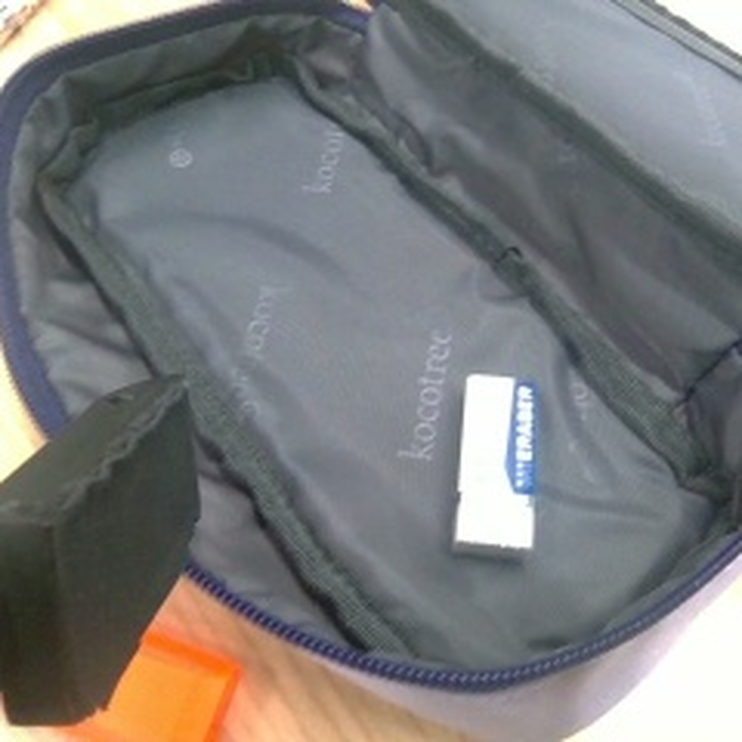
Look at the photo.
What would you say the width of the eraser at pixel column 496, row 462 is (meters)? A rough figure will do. approximately 0.02 meters
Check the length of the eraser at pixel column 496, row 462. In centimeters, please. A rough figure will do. approximately 4 centimeters
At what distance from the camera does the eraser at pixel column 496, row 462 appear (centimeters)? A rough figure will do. approximately 16 centimeters
